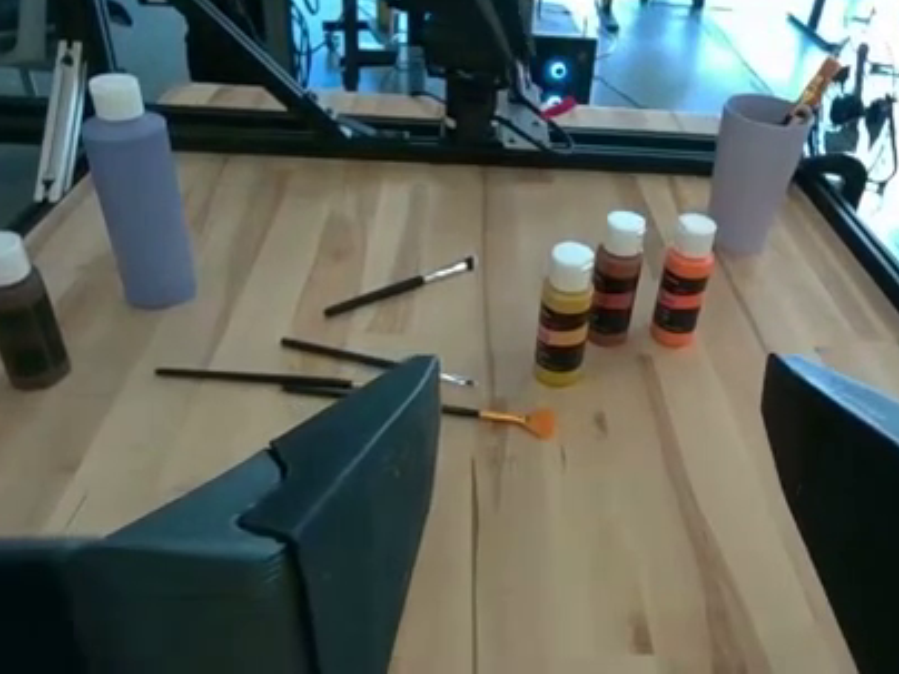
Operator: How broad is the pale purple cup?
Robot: ~6.5 centimeters
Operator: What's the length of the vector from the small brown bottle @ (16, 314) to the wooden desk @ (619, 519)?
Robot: ~37.0 centimeters
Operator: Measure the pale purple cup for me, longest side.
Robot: ~14.4 centimeters
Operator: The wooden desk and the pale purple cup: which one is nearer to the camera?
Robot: the wooden desk
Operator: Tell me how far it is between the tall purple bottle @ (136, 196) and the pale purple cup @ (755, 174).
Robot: ~47.5 centimeters
